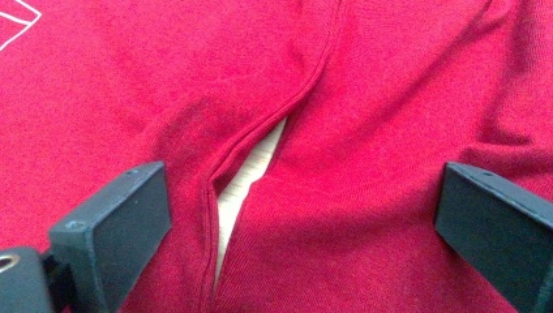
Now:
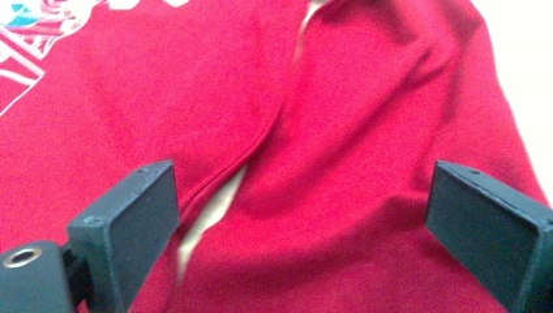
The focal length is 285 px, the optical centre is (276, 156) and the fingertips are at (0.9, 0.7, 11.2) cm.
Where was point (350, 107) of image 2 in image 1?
[403, 59]
